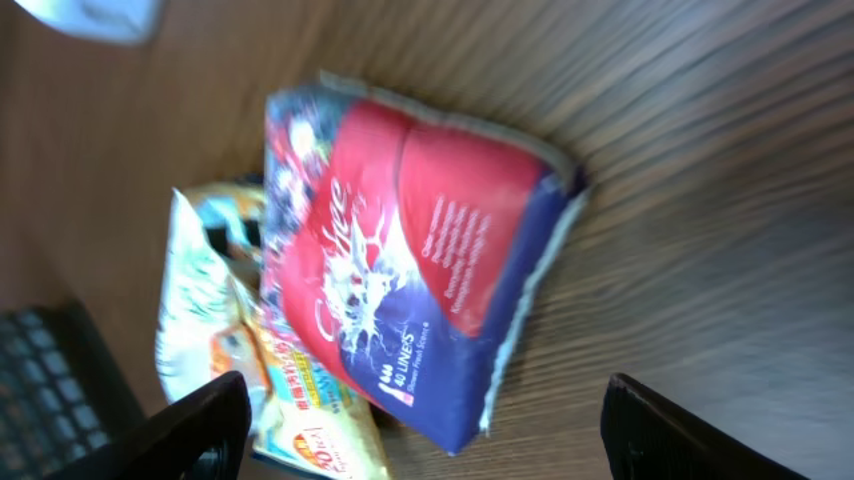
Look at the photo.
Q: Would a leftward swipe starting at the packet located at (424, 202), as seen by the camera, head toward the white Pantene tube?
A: yes
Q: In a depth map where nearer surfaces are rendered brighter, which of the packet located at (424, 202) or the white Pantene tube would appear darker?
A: the white Pantene tube
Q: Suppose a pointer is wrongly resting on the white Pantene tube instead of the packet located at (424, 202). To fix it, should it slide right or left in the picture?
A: right
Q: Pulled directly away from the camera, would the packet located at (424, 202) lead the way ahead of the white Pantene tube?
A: no
